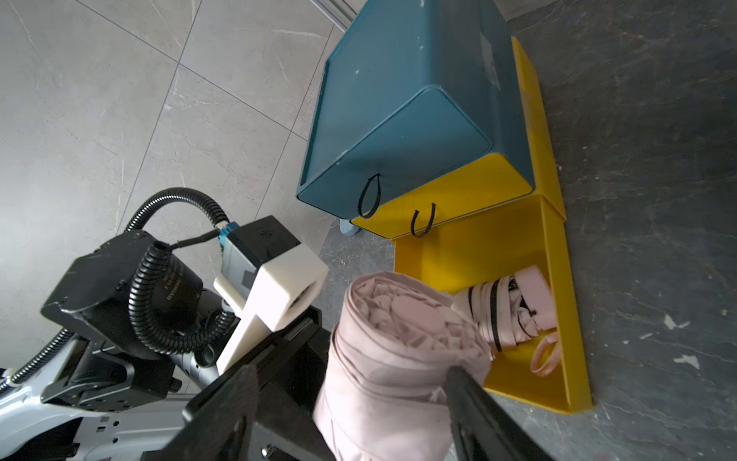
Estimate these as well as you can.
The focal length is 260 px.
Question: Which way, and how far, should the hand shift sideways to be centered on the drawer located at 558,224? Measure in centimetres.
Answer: 19.2 cm right.

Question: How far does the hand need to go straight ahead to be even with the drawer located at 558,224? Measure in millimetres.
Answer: That'd be 167 mm.

